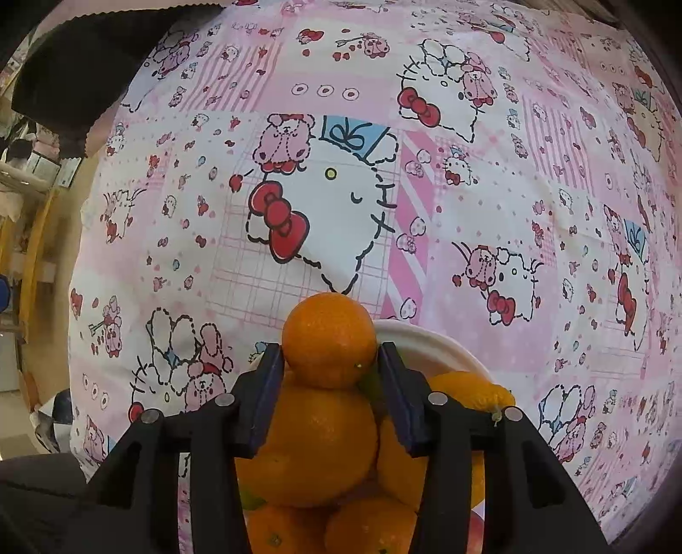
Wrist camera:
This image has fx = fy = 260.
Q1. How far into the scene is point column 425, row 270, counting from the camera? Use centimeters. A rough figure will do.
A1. It's roughly 16 cm from the lens.

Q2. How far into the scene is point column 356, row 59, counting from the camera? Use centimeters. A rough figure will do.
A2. It's roughly 18 cm from the lens.

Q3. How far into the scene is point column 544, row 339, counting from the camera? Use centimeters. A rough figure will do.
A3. It's roughly 15 cm from the lens.

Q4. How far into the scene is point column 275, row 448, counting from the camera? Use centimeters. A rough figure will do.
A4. It's roughly 10 cm from the lens.

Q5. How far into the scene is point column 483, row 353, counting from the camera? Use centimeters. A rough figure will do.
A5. It's roughly 15 cm from the lens.

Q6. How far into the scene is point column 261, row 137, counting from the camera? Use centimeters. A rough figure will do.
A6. It's roughly 18 cm from the lens.

